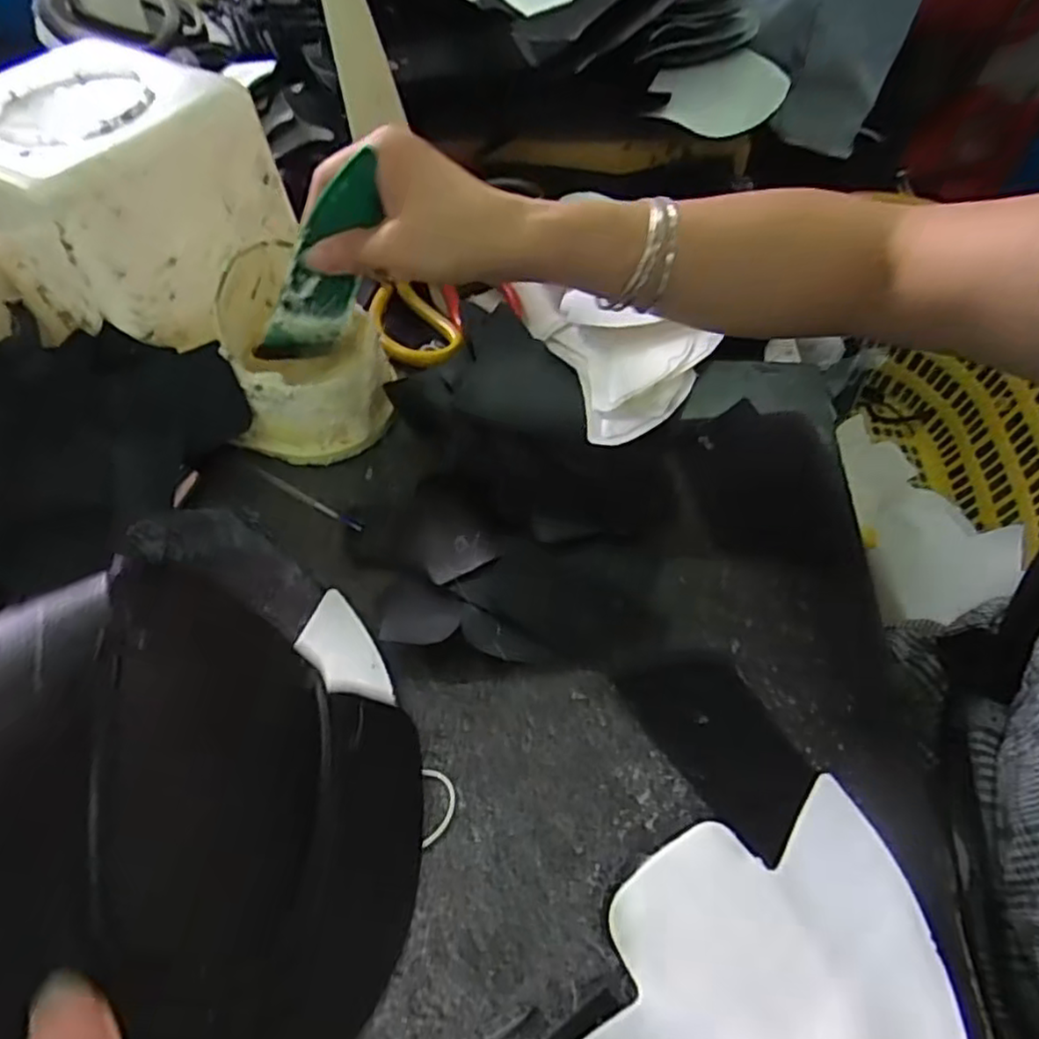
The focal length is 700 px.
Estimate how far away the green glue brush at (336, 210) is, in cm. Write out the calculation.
Opposite edges: (369, 146), (292, 359)
Actual span parallel to the image plane ≈ 12.4 cm
Apparent span = sqrt((369 - 292)^2 + (359 - 146)^2) = 226 px
Distance = focal length * actual span / apparent span = 700 * 12.4 / 226 = 38.4 cm
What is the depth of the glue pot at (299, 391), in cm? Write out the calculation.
Opposite edges: (290, 243), (290, 463)
Actual span parallel to the image plane ≈ 13.5 cm
Apparent span = 463 - 243 = 220 px
Distance = focal length * actual span / apparent span = 700 * 13.5 / 220 = 43.0 cm
